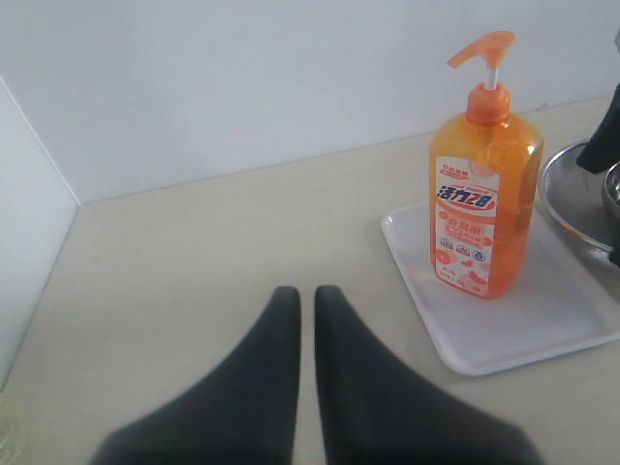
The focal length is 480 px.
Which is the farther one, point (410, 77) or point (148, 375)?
point (410, 77)

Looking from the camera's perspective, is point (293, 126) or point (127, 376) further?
point (293, 126)

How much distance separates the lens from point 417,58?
0.71 m

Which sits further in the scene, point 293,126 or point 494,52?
point 293,126

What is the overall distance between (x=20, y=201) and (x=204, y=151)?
265 mm

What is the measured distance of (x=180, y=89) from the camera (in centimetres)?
69.9

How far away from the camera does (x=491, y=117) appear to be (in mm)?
413

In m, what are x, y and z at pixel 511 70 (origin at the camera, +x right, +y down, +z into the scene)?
(0.315, -0.218, 0.746)

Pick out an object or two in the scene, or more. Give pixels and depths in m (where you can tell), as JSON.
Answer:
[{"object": "orange soap bottle", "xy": [484, 207], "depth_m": 0.450}, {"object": "round steel mesh strainer", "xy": [572, 194]}, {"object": "white tray", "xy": [542, 321], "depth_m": 0.505}]

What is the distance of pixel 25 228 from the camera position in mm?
650

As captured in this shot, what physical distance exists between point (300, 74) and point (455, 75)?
0.24m

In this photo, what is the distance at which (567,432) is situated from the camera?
419 millimetres

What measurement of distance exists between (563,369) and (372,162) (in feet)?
1.33

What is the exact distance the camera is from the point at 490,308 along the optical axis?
52.5cm

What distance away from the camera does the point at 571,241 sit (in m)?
0.53

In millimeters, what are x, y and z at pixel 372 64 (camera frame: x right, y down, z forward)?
(96, -217, 711)

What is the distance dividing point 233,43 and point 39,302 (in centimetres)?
44.0

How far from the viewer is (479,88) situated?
418 millimetres
